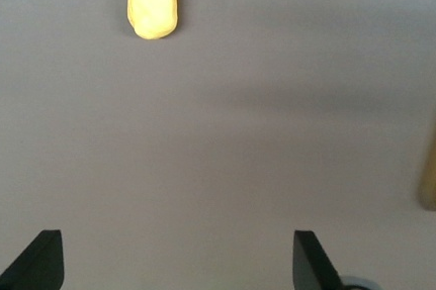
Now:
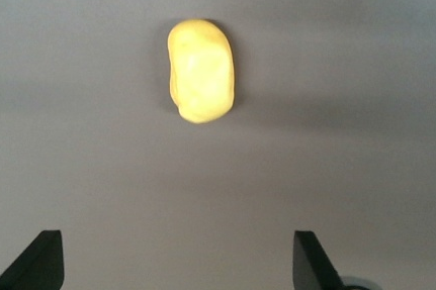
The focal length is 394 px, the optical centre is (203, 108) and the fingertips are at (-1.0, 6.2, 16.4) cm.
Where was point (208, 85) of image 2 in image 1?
[157, 6]
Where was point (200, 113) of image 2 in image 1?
[151, 30]
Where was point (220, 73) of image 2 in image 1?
out of view
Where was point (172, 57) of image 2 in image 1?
out of view
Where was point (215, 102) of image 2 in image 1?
[163, 21]
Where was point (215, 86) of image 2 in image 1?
[162, 7]
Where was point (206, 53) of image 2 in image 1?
out of view
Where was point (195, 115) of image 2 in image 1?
[147, 32]
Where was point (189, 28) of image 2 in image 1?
out of view
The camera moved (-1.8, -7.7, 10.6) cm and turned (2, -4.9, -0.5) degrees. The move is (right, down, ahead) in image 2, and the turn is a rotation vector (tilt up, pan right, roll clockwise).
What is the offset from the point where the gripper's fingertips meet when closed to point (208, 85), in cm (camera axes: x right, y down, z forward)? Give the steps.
Same point in image 1: (157, 6)
Lens distortion: small
With the camera's turn undone = (157, 6) rotated by (-2, 4.9, 0.5) degrees = (192, 21)
Shift in y = 21 − 85 = -64 px
Pixels from centre = 21 − 108 = -87 px
Depth = (focal length × move down − pixels from centre × move ahead) / shift = (394 × (-7.7) − (-87) × 10.6) / (-64) = (-3033.8 − (-922.2)) / (-64) = -2111.6 / (-64) = 33.0 cm
Right of the camera = (x − centre x) × depth / focal length = (208 − 203) × 33.0 / 394 = 0.4 cm
Down from the camera = (y − centre y) × depth / focal length = (85 − 108) × 33.0 / 394 = -1.9 cm
From the fingertips = (right, down, depth) − fingertips = (0.4, -1.9, 33.0) − (-1.0, 6.2, 16.4) = (1.4, -8.1, 16.6) cm
If I closed now, would that point be between the fingertips? no
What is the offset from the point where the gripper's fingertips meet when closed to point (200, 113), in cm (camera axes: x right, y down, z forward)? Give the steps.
Same point in image 1: (151, 30)
Lens distortion: small
With the camera's turn undone = (151, 30) rotated by (-2, 4.9, 0.5) degrees = (186, 44)
Shift in y = 44 − 113 = -69 px
Pixels from centre = 44 − 108 = -64 px
Depth = (focal length × move down − pixels from centre × move ahead) / shift = (394 × (-7.7) − (-64) × 10.6) / (-69) = (-3033.8 − (-678.4)) / (-69) = -2355.4 / (-69) = 34.1 cm
Right of the camera = (x − centre x) × depth / focal length = (200 − 203) × 34.1 / 394 = -0.3 cm
Down from the camera = (y − centre y) × depth / focal length = (113 − 108) × 34.1 / 394 = 0.4 cm
From the fingertips = (right, down, depth) − fingertips = (-0.3, 0.4, 34.1) − (-1.0, 6.2, 16.4) = (0.7, -5.8, 17.7) cm
If I closed now, would that point be between the fingertips? no
